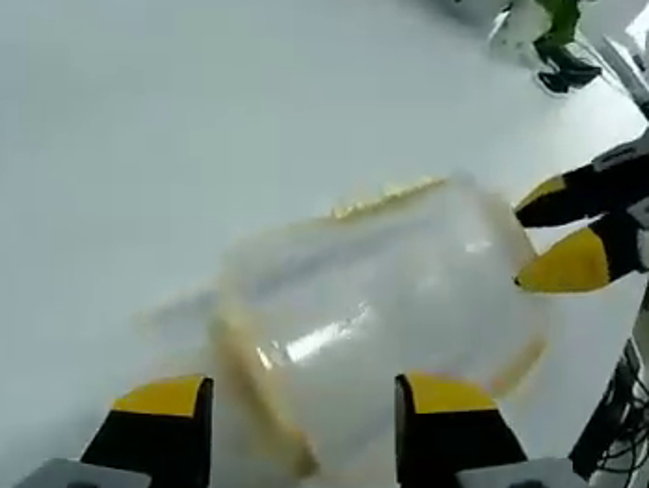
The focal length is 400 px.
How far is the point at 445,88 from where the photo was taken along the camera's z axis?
1.261 feet

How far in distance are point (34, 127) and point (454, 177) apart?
1.053 feet

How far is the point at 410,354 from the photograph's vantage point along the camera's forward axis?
22.9cm

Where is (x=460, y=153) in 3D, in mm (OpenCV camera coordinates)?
(125, -81, 341)

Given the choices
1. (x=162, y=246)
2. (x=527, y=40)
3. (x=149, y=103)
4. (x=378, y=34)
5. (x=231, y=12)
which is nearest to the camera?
(x=162, y=246)

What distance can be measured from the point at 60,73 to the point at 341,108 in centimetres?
21.9

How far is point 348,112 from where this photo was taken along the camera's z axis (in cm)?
30.2

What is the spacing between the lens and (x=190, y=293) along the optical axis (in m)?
0.20

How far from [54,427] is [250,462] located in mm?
95

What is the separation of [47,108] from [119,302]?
0.454 feet

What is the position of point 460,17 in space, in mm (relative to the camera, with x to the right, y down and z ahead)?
(215, -347, 517)

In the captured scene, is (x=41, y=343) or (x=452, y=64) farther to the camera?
(x=452, y=64)

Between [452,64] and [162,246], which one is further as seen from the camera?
[452,64]

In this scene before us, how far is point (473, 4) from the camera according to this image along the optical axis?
528 millimetres

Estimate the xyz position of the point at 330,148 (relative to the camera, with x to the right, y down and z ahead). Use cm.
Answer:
(0.4, -6.8, 27.7)

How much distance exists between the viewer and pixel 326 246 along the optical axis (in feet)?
0.77

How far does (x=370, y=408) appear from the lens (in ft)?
0.68

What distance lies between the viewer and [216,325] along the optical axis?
0.19 m

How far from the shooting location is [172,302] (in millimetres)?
189

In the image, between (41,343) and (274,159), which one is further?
(274,159)

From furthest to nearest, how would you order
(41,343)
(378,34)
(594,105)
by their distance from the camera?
(594,105)
(378,34)
(41,343)

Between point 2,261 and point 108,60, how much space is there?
162 mm

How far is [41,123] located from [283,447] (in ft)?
0.77
